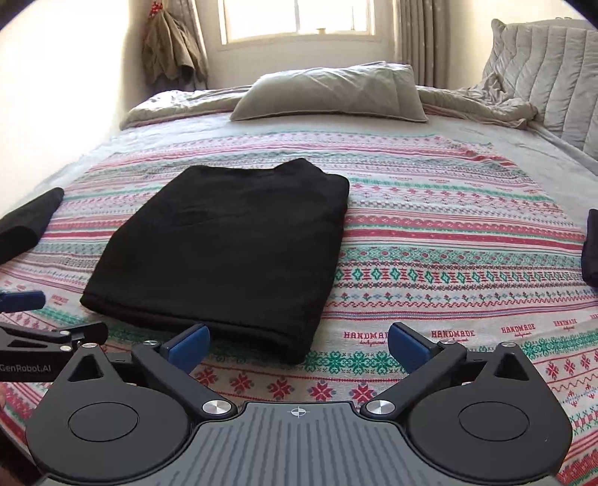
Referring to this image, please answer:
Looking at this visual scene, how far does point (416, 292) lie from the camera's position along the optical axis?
231 millimetres

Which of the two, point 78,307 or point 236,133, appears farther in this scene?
point 236,133

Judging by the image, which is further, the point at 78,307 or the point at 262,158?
the point at 262,158

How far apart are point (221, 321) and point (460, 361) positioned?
154 mm

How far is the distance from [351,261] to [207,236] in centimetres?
14.6

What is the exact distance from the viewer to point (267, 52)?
196.2 centimetres

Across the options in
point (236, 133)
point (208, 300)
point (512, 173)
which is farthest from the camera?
point (236, 133)

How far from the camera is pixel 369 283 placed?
24.3 cm

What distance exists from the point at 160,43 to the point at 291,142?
2.148 metres

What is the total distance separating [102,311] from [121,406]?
0.723 feet

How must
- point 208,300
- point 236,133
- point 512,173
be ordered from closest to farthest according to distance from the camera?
1. point 208,300
2. point 512,173
3. point 236,133

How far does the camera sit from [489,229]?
298 millimetres

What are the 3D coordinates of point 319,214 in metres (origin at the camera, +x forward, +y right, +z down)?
(0.286, 0.020, -0.045)

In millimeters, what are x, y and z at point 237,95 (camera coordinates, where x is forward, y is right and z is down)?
(1041, -271, -703)

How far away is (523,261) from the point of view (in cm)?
24.9

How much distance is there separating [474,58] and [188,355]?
2.404 metres

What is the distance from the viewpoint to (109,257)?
0.814 ft

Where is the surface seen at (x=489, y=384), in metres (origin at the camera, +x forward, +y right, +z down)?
(0.053, 0.048, 0.032)

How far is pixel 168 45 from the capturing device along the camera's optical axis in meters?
1.595

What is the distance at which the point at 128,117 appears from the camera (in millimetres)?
1106

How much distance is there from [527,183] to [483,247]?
329 mm

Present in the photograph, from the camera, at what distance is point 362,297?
233 millimetres

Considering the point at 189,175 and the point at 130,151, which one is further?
the point at 130,151
